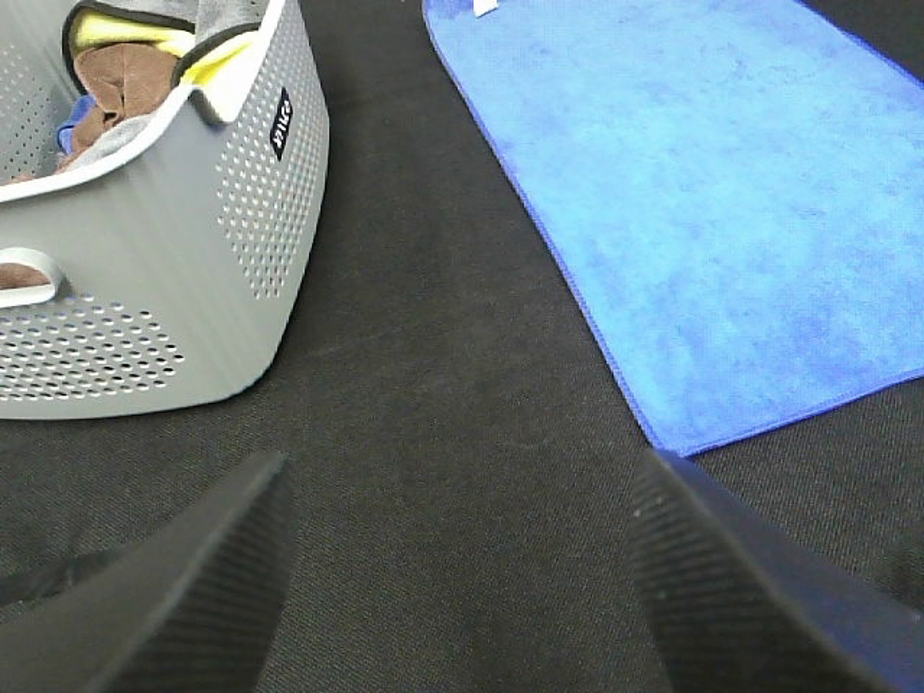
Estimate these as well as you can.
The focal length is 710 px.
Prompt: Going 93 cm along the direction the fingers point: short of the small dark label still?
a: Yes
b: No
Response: b

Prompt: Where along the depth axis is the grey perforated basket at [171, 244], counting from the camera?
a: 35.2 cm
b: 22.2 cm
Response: a

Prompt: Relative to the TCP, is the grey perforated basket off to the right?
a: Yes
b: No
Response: b

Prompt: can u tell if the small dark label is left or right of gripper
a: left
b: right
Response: a

